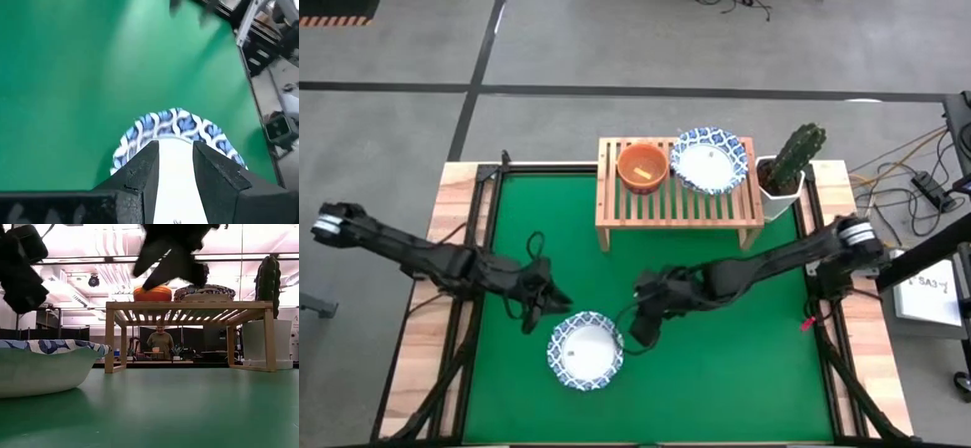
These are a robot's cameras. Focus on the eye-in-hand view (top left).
**Is the gripper's aim off the bowl at <171, 127> by no more than 20 millimeters?**
No

**How far is the bowl at <171, 127> beyond where the jaws currently end, along the gripper axis (mm)?**
142 millimeters

